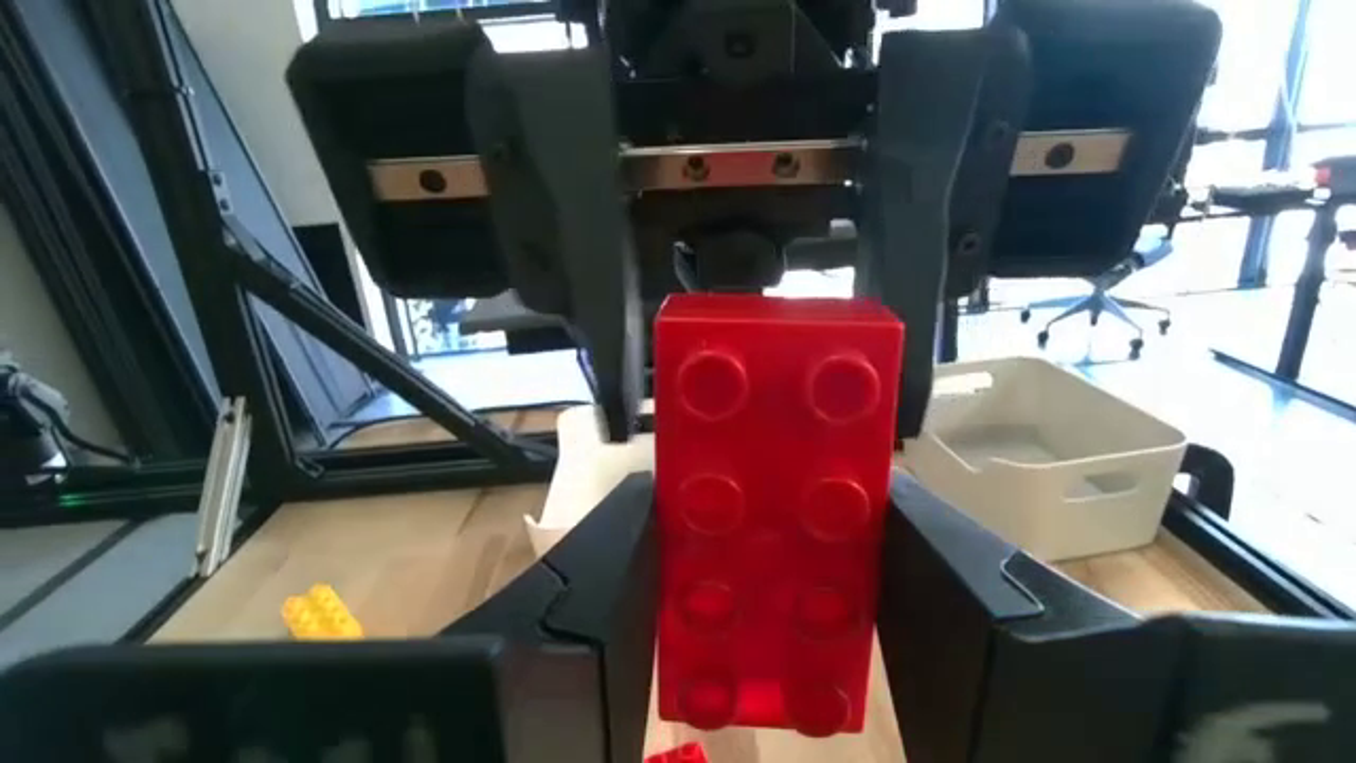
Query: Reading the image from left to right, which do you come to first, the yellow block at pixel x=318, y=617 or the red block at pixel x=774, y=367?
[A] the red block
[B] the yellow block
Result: B
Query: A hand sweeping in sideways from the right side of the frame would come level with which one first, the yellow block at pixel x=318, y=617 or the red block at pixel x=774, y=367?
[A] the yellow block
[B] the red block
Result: B
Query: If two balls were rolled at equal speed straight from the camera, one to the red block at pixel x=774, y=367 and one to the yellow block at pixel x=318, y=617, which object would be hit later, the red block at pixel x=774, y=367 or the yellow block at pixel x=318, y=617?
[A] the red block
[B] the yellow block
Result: B
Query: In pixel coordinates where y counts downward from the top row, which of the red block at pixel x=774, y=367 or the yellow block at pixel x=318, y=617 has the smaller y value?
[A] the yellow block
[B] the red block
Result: B
